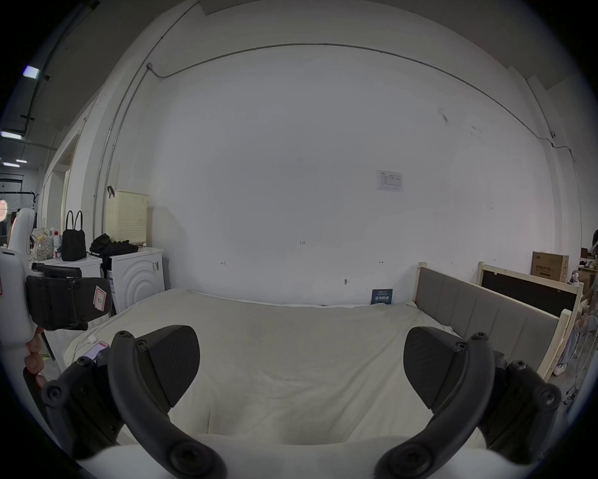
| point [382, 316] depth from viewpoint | 1.04 meters |
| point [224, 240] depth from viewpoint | 1.40 meters |
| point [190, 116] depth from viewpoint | 1.39 meters |
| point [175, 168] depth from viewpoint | 1.42 meters |
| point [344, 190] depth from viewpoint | 1.31 meters |
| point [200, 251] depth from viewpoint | 1.42 meters |
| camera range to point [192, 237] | 1.43 meters |
